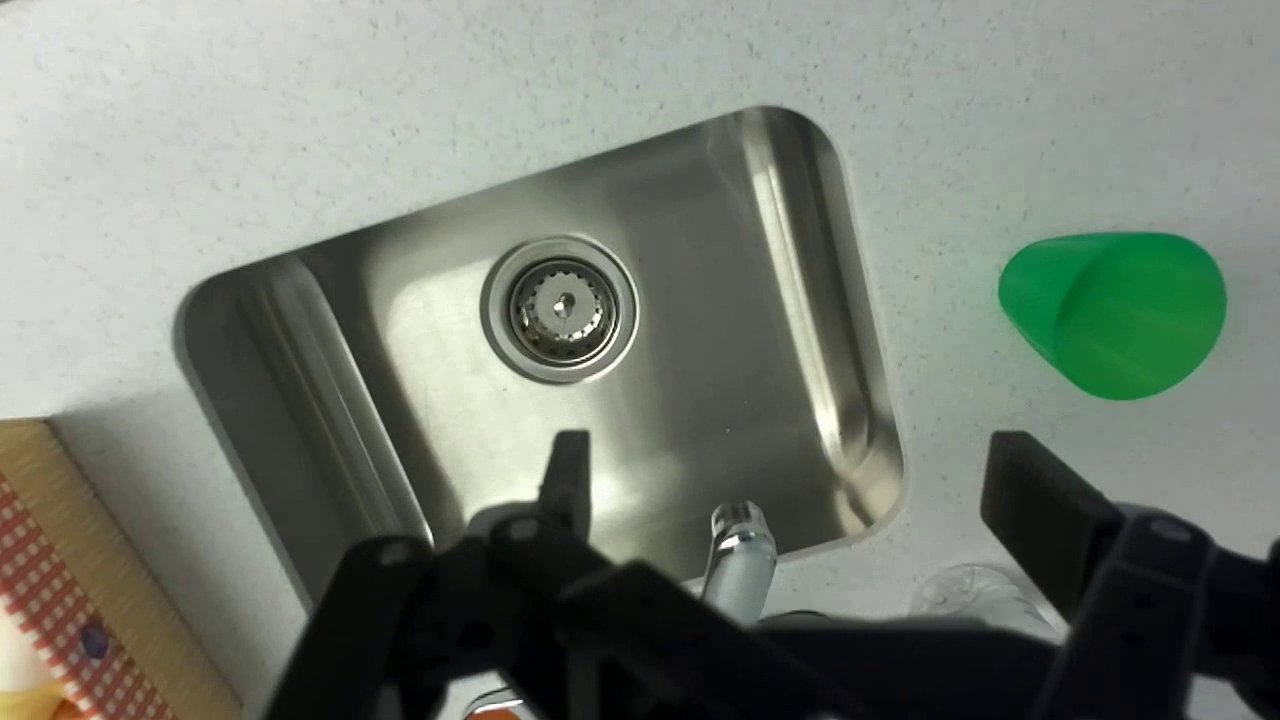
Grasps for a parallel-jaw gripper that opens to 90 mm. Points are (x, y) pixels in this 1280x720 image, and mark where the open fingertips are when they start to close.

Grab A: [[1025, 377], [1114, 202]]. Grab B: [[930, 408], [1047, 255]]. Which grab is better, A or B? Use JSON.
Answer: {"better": "A", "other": "finger_hits_object"}

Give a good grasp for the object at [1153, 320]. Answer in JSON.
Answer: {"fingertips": [[1031, 375], [1119, 211]]}

